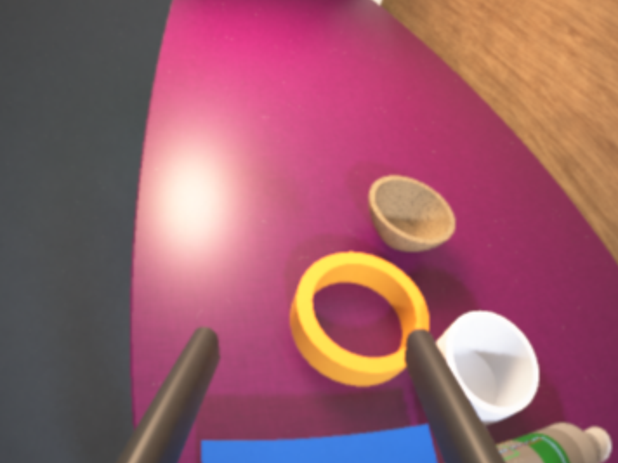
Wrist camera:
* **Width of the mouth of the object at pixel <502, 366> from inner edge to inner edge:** 0.07 m
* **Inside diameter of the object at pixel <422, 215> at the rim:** 0.07 m
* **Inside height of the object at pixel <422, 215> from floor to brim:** 0.03 m
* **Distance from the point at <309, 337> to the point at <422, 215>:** 0.18 m
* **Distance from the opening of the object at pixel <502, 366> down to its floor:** 0.04 m
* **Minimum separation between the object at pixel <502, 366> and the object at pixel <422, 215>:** 0.07 m
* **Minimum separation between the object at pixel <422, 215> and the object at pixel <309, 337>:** 0.02 m
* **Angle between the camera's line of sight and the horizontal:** 46°
